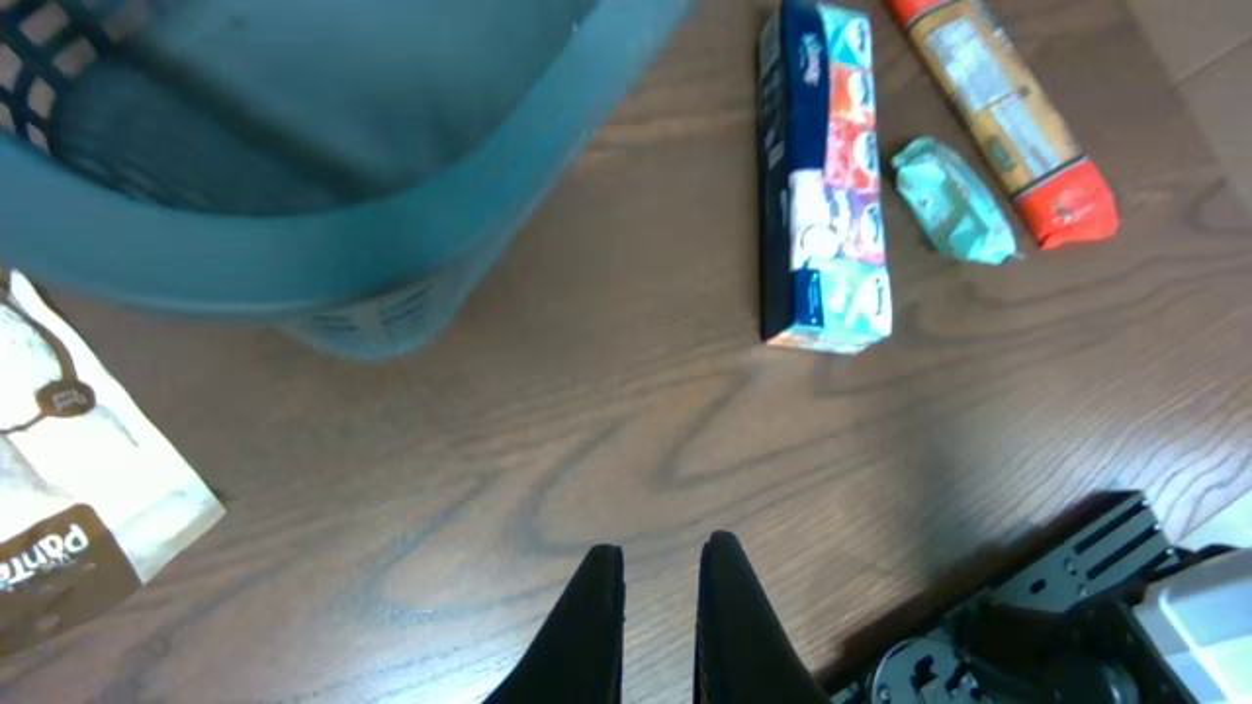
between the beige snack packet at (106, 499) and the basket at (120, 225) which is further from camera The beige snack packet.
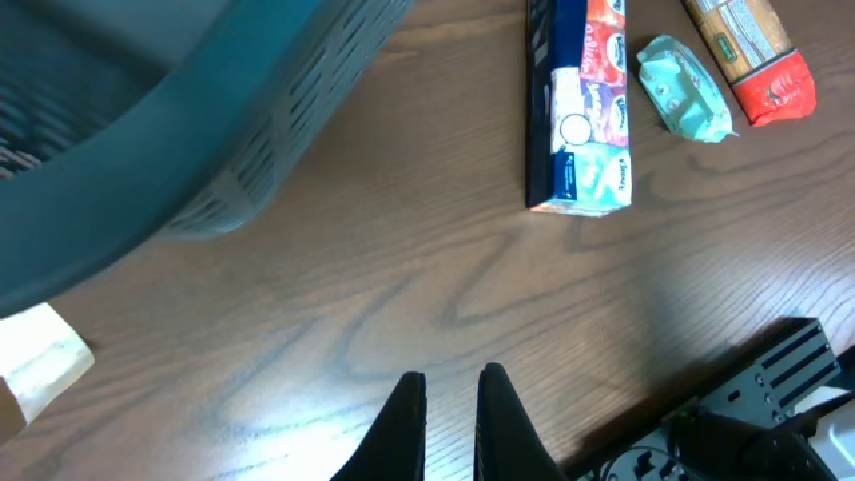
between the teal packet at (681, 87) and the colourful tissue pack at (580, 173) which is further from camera The teal packet.
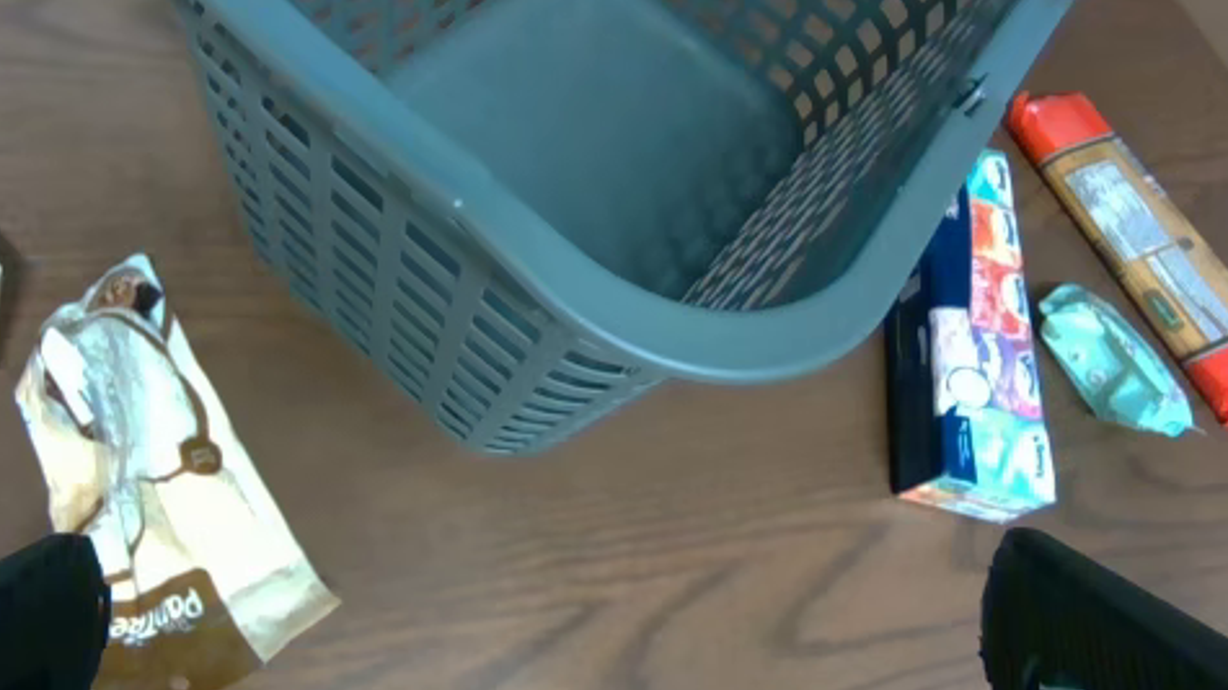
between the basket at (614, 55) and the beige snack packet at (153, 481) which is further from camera The basket.
